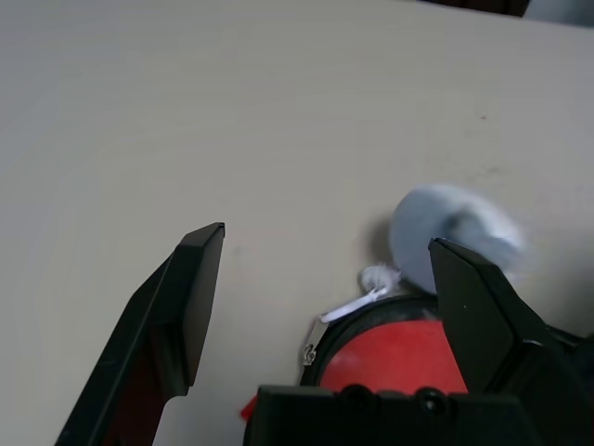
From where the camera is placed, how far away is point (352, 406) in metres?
0.06

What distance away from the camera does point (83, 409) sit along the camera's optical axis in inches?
2.36

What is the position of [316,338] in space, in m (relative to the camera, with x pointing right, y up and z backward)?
(0.012, -0.071, -0.231)

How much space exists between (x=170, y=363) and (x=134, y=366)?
0.58 inches

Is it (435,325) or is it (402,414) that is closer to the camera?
(402,414)

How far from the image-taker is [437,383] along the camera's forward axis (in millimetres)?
211

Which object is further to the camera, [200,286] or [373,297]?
[373,297]

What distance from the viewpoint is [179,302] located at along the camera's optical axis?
83 mm

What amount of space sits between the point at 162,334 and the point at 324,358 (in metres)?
0.16

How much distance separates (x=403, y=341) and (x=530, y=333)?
15.4 cm

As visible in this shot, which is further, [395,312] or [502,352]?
[395,312]

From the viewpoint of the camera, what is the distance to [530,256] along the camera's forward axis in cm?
27.5

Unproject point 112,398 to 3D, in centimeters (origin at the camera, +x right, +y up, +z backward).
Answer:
(-3.1, -2.9, -6.2)

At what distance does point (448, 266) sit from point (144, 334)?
0.09 meters

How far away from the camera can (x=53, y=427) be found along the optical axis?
7.74 inches

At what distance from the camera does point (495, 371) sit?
3.30 inches

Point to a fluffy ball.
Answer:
(455, 233)

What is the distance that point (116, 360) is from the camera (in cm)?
6.9
